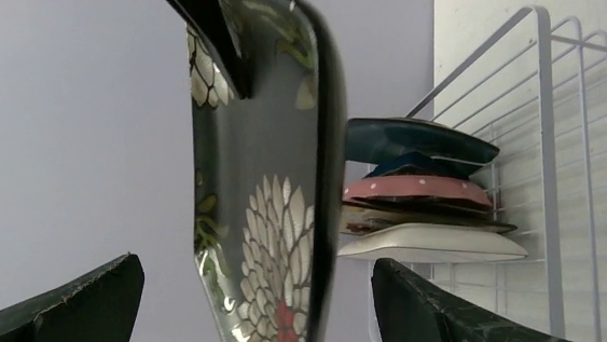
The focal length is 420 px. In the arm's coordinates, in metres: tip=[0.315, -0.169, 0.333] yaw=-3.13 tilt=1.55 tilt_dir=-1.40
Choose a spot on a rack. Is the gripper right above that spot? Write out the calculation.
Rack: at (549, 123)
Going straight down, the gripper lands: right of the picture
Offset right in the picture ≈ -0.053 m
Offset up in the picture ≈ 0.147 m
Picture right, in the arm's axes = (cos(yaw), sin(yaw)) = (cos(-3.13), sin(-3.13)) = (-1.000, -0.012)
Picture up, in the arm's axes = (-sin(yaw), cos(yaw)) = (0.012, -1.000)
Move = offset right * picture right + offset up * picture up = -0.053 * (-1.000, -0.012) + 0.147 * (0.012, -1.000) = (0.055, -0.146) m
New position = tip + move = (0.315, -0.169) + (0.055, -0.146) = (0.370, -0.315) m
Length of the move = sqrt(0.055^2 + (-0.146)^2) = 0.156 m
Lined up (within 0.02 m)? 0.156 >= 0.02, so no
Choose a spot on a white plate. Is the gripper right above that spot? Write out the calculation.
White plate: at (428, 243)
Going straight down, the gripper lands: right of the picture
Offset right in the picture ≈ -0.206 m
Offset up in the picture ≈ 0.128 m
Picture right, in the arm's axes = (cos(yaw), sin(yaw)) = (cos(-3.13), sin(-3.13)) = (-1.000, -0.012)
Picture up, in the arm's axes = (-sin(yaw), cos(yaw)) = (0.012, -1.000)
Move = offset right * picture right + offset up * picture up = -0.206 * (-1.000, -0.012) + 0.128 * (0.012, -1.000) = (0.208, -0.126) m
New position = tip + move = (0.315, -0.169) + (0.208, -0.126) = (0.523, -0.295) m
Length of the move = sqrt(0.208^2 + (-0.126)^2) = 0.243 m
Lined up (within 0.02 m)? 0.243 >= 0.02, so no
